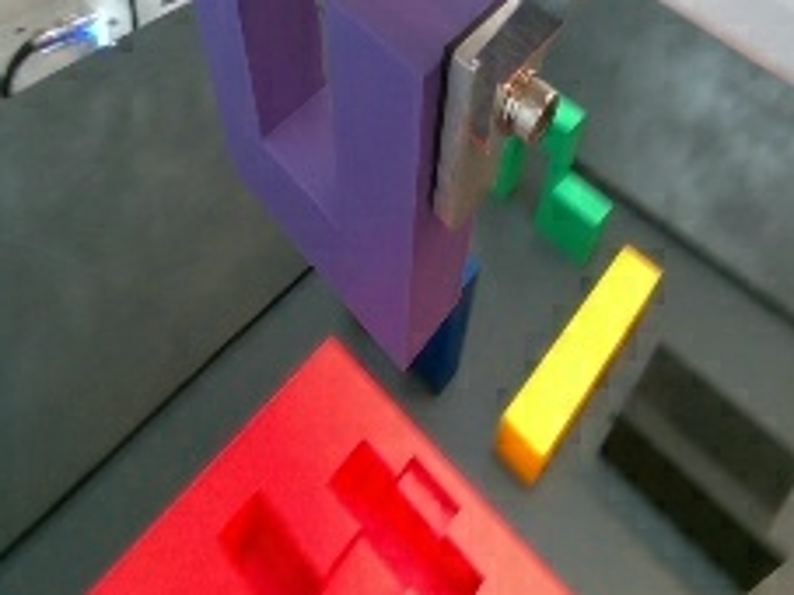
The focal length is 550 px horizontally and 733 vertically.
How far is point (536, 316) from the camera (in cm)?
51.6
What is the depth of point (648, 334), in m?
0.512
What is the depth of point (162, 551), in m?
0.335
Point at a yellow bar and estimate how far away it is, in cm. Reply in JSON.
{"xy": [533, 428], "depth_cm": 41.0}
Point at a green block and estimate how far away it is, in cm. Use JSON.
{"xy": [571, 215], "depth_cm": 53.8}
